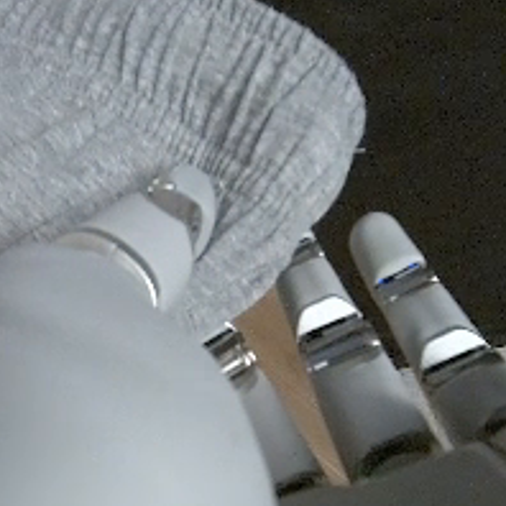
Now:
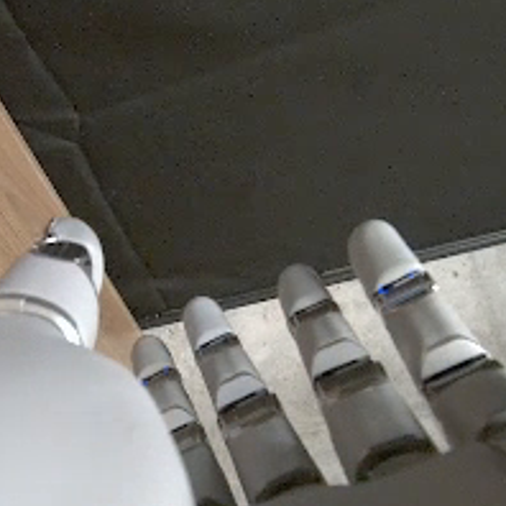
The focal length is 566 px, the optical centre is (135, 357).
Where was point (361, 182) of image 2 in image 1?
out of view
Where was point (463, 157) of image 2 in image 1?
out of view
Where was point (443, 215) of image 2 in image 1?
out of view
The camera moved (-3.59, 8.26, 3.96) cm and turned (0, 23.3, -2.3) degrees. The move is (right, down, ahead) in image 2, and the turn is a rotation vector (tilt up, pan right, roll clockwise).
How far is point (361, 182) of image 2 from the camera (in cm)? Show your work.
Match in image 1: out of view, so can't triangulate
Estimated depth ≈ 69.3 cm
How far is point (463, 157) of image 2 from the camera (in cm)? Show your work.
Match in image 1: out of view, so can't triangulate
Estimated depth ≈ 66.2 cm
